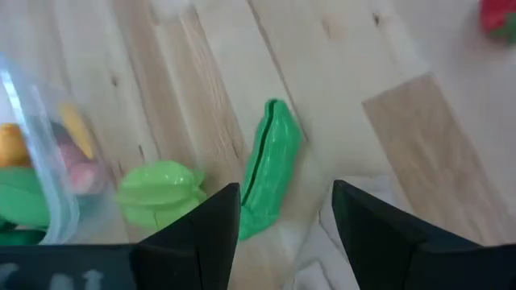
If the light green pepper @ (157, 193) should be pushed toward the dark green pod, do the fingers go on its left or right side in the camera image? Left.
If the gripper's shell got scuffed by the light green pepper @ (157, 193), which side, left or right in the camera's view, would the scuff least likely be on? Right.
